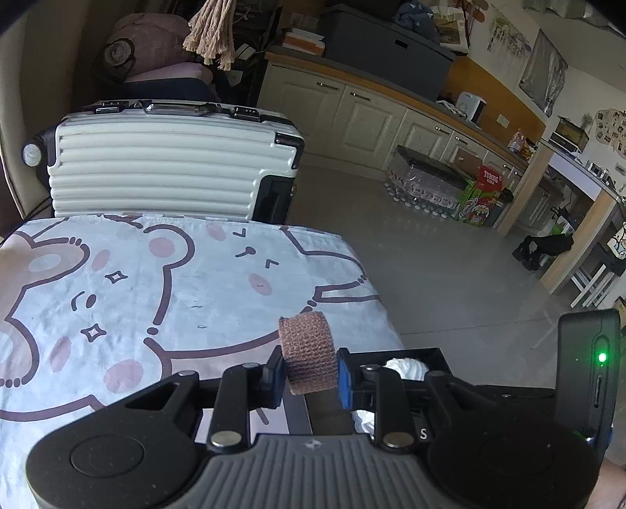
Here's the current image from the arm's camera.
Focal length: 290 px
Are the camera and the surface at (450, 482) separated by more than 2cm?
yes
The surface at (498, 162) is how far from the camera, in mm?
Estimated at 1568mm.
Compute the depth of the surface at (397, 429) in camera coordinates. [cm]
About 6.4cm.
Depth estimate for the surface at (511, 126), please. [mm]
The surface at (511, 126) sits about 1935mm away.
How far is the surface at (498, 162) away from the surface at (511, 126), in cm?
Straight line: 93.5cm.
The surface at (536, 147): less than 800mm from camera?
no
